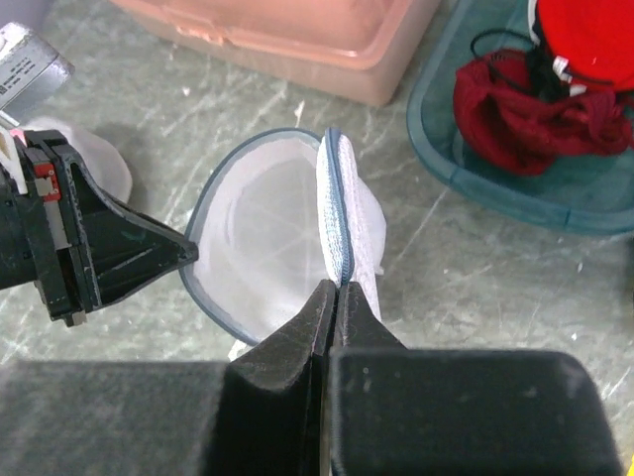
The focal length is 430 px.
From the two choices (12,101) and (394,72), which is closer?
(12,101)

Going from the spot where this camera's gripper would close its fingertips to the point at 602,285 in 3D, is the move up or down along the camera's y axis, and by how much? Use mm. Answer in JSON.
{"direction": "down", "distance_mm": 27}

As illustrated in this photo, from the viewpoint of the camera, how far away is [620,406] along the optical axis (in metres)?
0.356

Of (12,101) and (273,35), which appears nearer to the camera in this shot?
(12,101)

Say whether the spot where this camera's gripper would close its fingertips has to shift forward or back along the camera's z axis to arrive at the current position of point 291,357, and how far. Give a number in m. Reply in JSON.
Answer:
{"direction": "back", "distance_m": 0.067}

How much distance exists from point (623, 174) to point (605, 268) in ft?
0.315

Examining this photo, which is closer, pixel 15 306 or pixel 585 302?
pixel 585 302

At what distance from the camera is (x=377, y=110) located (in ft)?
1.668

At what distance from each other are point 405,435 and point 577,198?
1.498ft

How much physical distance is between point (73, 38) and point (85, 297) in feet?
2.048

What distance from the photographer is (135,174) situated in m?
0.604

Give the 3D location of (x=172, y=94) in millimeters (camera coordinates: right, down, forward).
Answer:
(-199, -200, 619)

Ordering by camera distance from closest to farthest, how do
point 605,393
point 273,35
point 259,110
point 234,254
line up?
1. point 234,254
2. point 605,393
3. point 273,35
4. point 259,110

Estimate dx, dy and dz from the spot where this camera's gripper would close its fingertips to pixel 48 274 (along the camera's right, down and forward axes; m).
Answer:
(-0.153, 0.001, 0.095)

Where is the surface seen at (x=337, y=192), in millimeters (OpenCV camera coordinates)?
(8, -17, 161)

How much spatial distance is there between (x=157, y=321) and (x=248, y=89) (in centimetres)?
31.6

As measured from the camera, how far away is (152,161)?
60.0 centimetres

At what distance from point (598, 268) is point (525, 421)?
442mm

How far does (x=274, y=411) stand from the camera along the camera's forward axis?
0.158ft

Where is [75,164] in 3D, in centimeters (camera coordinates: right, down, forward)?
(-12.8, -4.0, 24.2)

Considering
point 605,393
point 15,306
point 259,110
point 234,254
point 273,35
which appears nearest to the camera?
point 234,254

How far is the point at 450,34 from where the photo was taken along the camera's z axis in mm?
413

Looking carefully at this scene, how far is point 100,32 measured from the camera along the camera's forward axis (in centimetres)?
70.1

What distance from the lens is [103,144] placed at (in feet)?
1.857

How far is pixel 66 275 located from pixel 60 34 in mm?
646

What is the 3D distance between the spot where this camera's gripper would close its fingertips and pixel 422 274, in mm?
312

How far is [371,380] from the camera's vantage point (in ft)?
0.107
